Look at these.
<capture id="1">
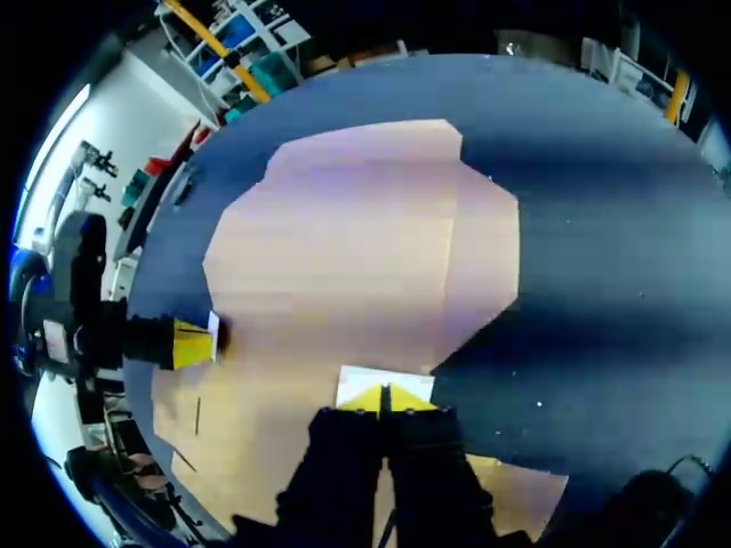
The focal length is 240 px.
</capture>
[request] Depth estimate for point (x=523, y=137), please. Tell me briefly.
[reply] The camera sees point (x=523, y=137) at a depth of 5.2 inches.
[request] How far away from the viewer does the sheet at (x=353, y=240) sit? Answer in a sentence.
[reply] Measured from the camera, the sheet at (x=353, y=240) is 5.7 inches away.
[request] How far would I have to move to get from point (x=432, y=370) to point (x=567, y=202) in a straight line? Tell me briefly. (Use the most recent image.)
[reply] distance from point (x=432, y=370) to point (x=567, y=202) is roughly 5.3 inches
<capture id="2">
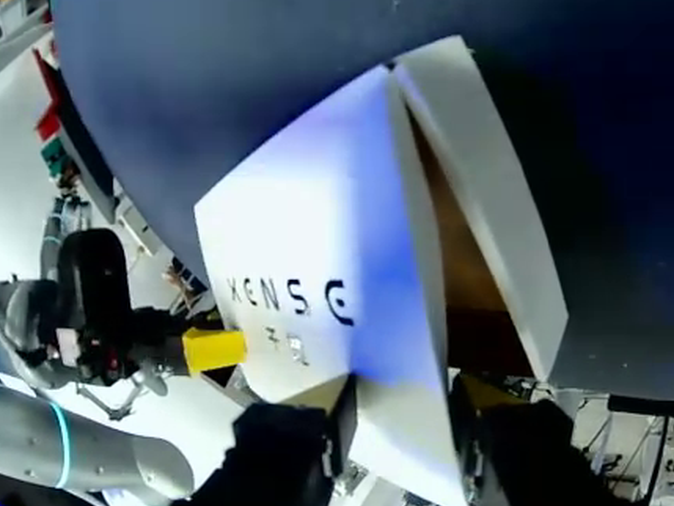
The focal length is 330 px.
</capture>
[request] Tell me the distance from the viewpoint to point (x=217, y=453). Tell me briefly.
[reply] In camera coordinates, point (x=217, y=453) has a depth of 116.3 inches.
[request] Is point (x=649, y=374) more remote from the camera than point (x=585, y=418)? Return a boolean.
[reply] false
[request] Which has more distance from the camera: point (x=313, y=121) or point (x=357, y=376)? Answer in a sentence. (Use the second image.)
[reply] Comparing point (x=313, y=121) and point (x=357, y=376), the more distant object is point (x=357, y=376).
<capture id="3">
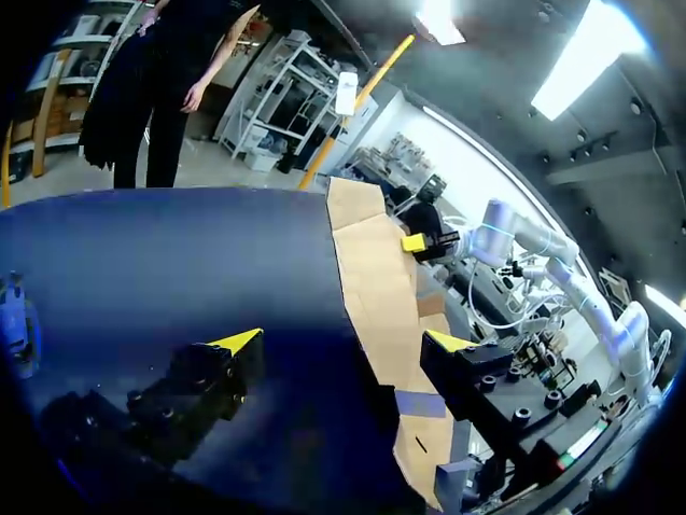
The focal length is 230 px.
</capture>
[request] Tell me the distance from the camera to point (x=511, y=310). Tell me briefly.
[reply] Point (x=511, y=310) is at a depth of 57.8 inches.
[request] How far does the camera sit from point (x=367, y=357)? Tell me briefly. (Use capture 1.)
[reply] The camera is separated from point (x=367, y=357) by 4.9 inches.
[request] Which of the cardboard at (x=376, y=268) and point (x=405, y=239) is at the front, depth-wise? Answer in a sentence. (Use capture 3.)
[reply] Looking at the cardboard at (x=376, y=268) and point (x=405, y=239), what sits nearer the lens is the cardboard at (x=376, y=268).
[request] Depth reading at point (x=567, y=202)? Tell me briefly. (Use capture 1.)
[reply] From the lens, point (x=567, y=202) is about 4.4 inches away.
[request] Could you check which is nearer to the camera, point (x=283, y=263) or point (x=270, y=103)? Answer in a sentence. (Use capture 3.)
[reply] Of point (x=283, y=263) and point (x=270, y=103), the one in front from the camera's view is point (x=283, y=263).
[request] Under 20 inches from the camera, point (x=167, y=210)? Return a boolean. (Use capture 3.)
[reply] true
